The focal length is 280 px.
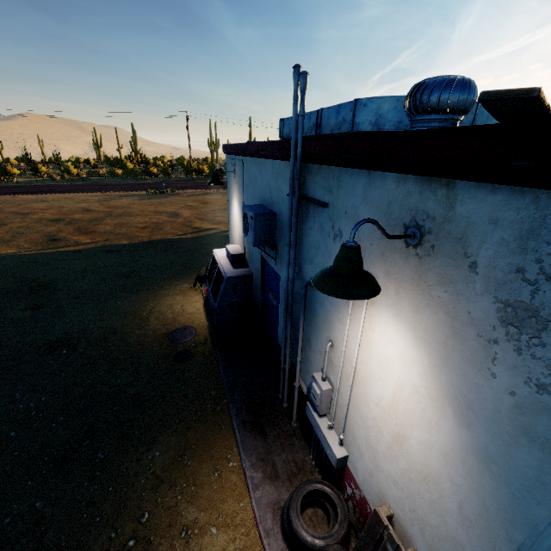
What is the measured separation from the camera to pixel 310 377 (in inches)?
155

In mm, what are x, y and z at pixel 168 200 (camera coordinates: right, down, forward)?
(-9489, -6669, 24391)

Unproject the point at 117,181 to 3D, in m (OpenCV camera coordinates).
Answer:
(-20.54, -12.25, 35.81)

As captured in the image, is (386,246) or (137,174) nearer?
(386,246)

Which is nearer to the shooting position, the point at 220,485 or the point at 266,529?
the point at 266,529

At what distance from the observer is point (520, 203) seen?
1300mm

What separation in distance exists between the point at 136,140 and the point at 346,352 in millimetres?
68497

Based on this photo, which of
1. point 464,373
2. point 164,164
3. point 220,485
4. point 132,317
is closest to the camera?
point 464,373

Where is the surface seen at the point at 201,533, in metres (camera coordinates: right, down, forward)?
(-0.88, 3.09, 3.30)

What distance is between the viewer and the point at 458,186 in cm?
157

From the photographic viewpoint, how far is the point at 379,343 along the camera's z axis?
240cm

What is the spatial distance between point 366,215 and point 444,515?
2275mm

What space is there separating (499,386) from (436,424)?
2.03 ft

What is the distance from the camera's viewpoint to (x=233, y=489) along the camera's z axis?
3.73m

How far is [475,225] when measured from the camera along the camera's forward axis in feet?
4.94

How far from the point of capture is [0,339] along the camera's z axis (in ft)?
22.8

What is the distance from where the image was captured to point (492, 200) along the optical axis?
141cm

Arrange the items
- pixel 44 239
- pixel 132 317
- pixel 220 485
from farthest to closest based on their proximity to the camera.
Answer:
pixel 44 239
pixel 132 317
pixel 220 485

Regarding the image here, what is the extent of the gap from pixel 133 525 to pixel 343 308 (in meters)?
3.72

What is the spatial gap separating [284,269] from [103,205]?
75.7ft

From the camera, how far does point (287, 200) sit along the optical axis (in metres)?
4.01

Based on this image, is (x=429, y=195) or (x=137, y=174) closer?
(x=429, y=195)

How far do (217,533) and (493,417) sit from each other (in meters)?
3.46
